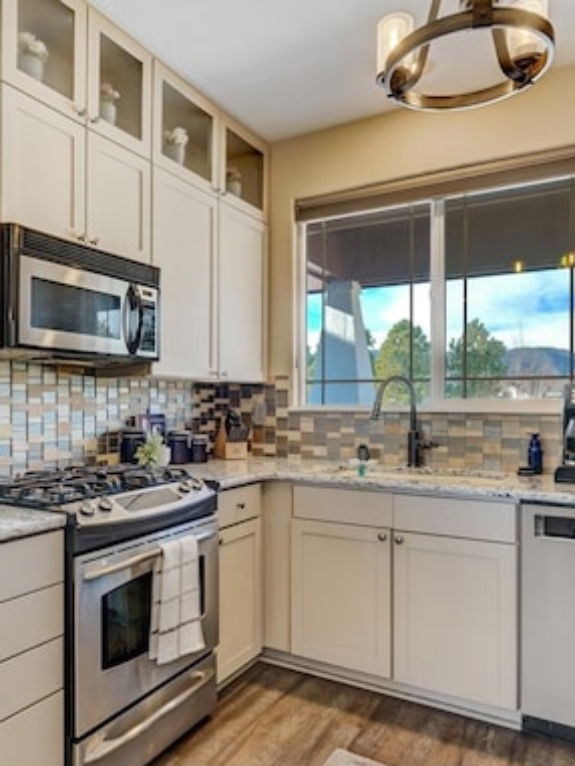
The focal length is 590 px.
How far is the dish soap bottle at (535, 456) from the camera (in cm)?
261.6
